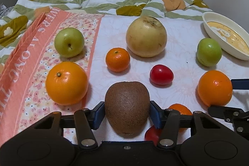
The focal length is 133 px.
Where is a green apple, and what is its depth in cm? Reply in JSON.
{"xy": [69, 42], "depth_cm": 19.5}
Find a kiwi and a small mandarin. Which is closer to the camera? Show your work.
Kiwi: at (127, 103), depth ≈ 12.8 cm
Small mandarin: at (117, 59), depth ≈ 18.9 cm
Comparison: 12.8 < 18.9
Closer: kiwi
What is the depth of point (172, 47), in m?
0.248
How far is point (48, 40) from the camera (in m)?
0.254
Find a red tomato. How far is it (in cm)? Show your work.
Pixel: (161, 74)
Edges: (160, 86), (163, 65)
Size in the image = √((163 − 160)² + (86 − 65)²) = 21 px
Actual size ≈ 3.0 cm
Depth = focal length × actual size / size in the image = 133 × 3.0 / 21 = 19.0 cm
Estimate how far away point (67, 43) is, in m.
0.195
